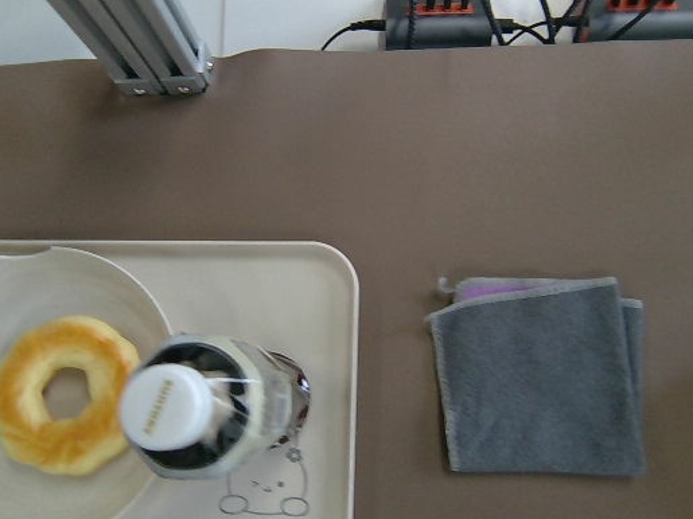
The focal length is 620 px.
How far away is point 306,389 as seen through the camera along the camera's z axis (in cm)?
40.7

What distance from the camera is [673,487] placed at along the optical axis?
15.65 inches

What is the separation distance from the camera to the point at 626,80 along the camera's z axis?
45.1cm

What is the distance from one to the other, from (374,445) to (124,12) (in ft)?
1.027

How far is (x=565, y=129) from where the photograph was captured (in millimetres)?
447

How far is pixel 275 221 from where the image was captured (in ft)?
1.463

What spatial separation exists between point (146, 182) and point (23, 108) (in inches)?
4.65

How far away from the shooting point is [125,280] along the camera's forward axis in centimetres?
41.7

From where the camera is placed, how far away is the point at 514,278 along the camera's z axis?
420 mm

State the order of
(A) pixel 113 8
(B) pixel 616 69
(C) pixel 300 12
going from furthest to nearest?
(C) pixel 300 12 → (B) pixel 616 69 → (A) pixel 113 8

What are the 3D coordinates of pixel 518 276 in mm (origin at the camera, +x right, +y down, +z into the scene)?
(118, 12, 429)

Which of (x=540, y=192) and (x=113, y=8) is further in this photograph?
(x=540, y=192)

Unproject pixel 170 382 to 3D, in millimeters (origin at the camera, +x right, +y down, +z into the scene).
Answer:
(-63, 44, 222)

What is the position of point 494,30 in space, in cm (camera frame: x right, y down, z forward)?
(12.7, -19.7, 53.9)

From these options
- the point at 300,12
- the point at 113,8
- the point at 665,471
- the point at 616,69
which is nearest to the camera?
the point at 113,8

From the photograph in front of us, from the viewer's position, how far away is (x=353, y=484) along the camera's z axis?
0.403 m

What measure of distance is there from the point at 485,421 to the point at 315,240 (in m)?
0.168

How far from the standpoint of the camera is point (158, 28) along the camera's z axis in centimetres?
38.5

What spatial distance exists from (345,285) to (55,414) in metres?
0.215

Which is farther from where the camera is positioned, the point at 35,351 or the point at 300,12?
the point at 300,12

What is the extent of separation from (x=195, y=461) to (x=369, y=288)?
22.1 centimetres

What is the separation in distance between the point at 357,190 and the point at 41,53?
0.369 m
